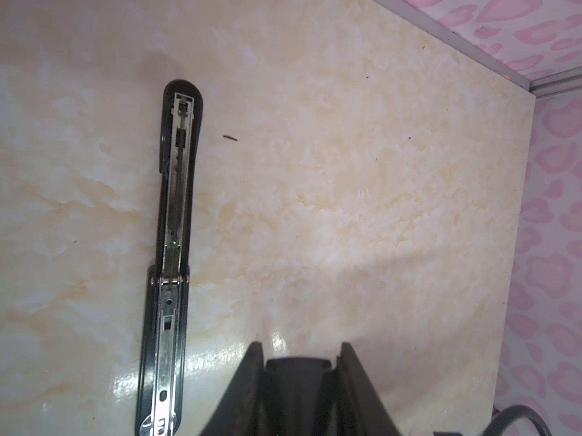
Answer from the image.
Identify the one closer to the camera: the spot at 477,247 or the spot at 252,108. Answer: the spot at 252,108
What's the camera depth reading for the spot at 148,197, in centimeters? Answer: about 20.6 cm
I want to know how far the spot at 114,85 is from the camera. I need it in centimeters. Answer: about 18.8 cm
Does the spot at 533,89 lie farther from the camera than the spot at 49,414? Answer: yep
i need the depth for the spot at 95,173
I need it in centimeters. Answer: about 18.9 cm
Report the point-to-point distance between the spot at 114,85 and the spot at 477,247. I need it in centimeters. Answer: about 57.0 cm
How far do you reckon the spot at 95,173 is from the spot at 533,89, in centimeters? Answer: about 78.2 cm
